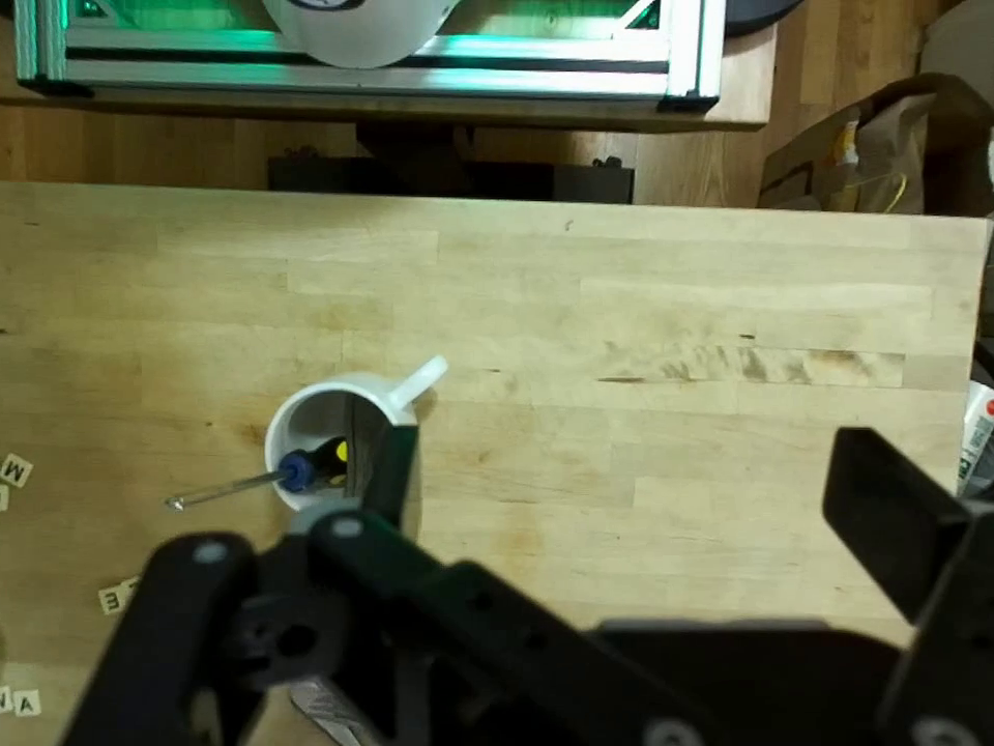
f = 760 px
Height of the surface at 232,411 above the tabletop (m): 0.000
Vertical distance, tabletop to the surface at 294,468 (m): 0.104
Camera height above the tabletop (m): 0.522
